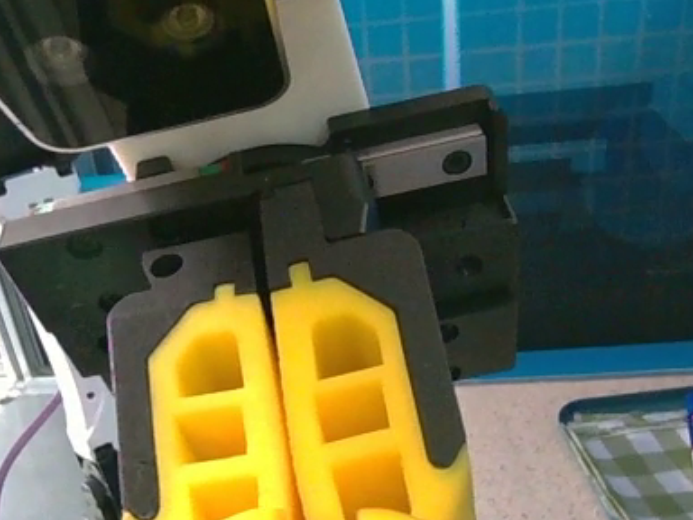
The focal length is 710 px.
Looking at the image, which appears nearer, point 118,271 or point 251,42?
point 251,42

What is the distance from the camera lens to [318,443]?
0.341 ft

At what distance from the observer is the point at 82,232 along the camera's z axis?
0.433 feet

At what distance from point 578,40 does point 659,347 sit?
37.2cm

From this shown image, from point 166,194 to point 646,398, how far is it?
26.36 inches

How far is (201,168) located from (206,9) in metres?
0.061

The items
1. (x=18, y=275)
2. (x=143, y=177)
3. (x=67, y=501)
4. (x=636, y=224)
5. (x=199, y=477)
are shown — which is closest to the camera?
(x=199, y=477)

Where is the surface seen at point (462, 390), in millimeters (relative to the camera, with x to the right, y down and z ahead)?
(124, 140, 758)

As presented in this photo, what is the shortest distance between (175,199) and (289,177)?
0.023 meters

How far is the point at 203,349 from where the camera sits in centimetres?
11.6

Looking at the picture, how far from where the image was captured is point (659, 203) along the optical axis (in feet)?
2.487

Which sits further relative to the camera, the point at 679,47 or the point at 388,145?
the point at 679,47

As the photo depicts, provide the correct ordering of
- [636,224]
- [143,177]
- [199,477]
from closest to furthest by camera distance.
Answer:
[199,477] → [143,177] → [636,224]

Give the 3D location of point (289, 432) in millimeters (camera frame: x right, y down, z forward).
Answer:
(-9, 26, 107)

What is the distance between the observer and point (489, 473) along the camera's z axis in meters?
0.645

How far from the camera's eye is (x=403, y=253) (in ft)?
0.393

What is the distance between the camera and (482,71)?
70.0cm

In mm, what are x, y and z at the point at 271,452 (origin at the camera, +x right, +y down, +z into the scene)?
(-11, 29, 104)

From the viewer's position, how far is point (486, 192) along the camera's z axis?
0.499ft

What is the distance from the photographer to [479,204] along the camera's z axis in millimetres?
153

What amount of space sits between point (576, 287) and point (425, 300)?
0.728m

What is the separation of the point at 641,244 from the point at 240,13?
75.7 cm

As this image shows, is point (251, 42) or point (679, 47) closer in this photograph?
point (251, 42)
